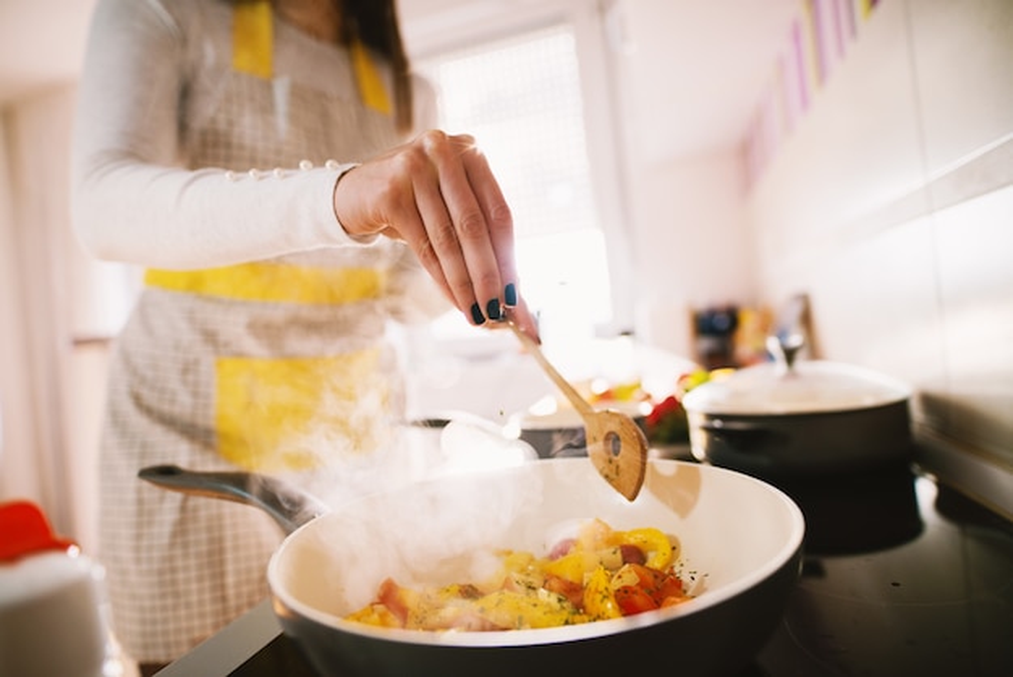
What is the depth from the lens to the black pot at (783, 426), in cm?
80.9
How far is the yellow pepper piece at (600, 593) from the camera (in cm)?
44.9
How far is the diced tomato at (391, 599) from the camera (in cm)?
49.6
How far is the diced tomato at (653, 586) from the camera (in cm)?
45.6
